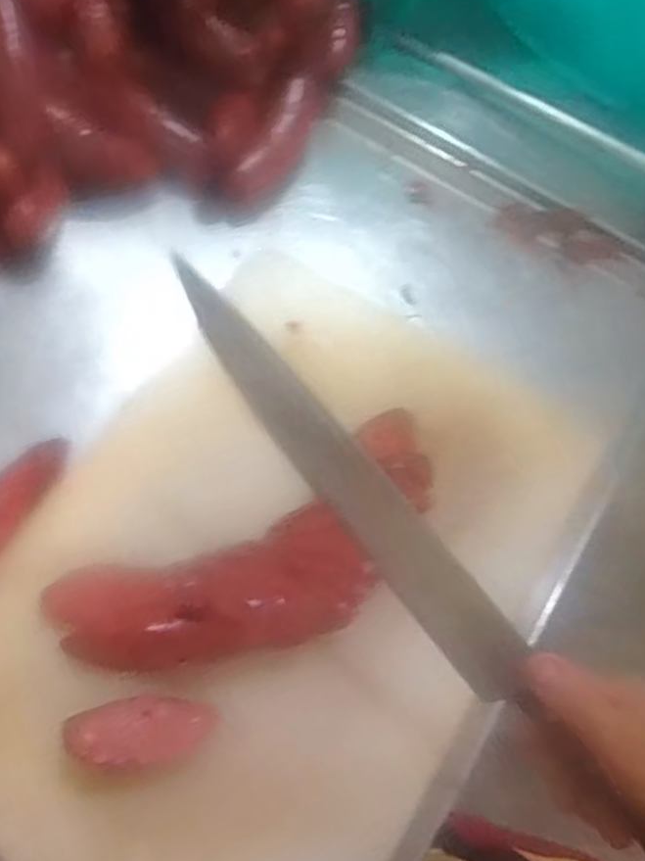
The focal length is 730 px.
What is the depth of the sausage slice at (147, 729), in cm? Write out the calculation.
Endpoints: (65, 750), (214, 718)
Actual size ~ 8.6 cm
Apparent size = sqrt((214 - 65)**2 + (750 - 718)**2) = 152 px
Distance = focal length * actual size / apparent size = 730 * 8.6 / 152 = 41.3 cm
